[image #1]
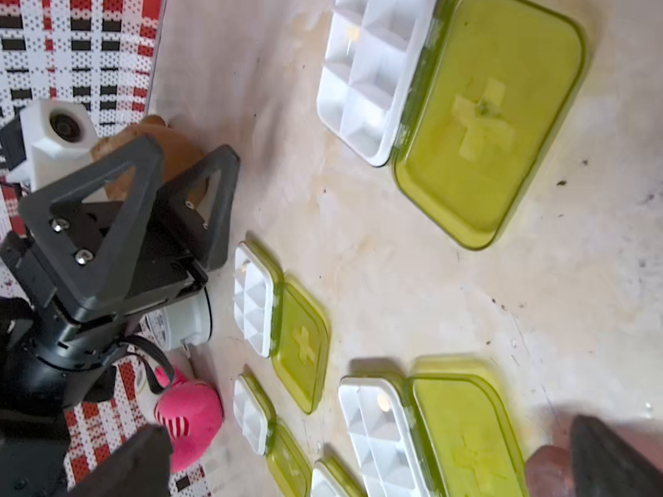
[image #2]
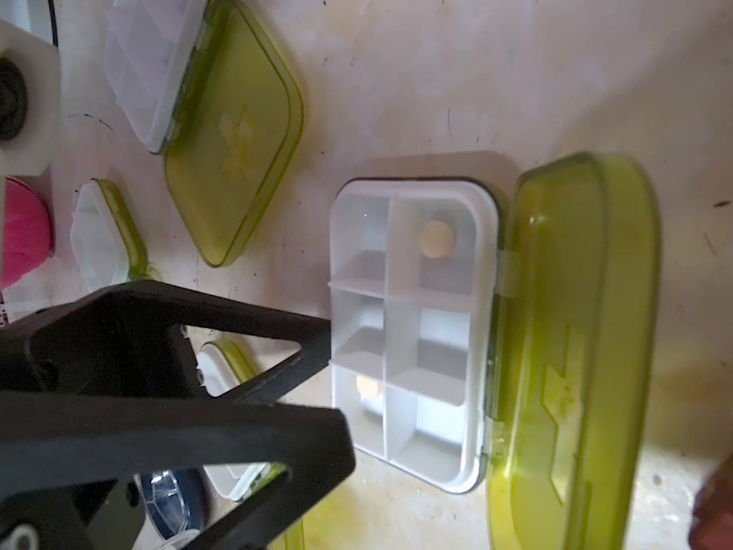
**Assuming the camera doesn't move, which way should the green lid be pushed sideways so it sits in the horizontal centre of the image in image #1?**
left

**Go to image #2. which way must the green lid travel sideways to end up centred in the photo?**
right

